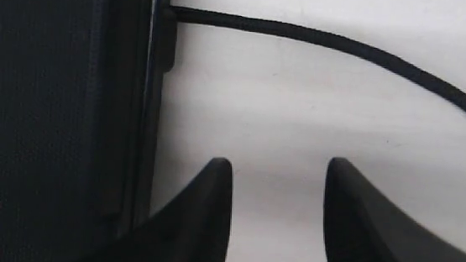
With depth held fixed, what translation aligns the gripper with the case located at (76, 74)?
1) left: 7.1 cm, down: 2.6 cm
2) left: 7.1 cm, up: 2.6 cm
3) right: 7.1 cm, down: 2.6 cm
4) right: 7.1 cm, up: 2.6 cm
2
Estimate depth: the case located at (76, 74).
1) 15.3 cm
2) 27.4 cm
1
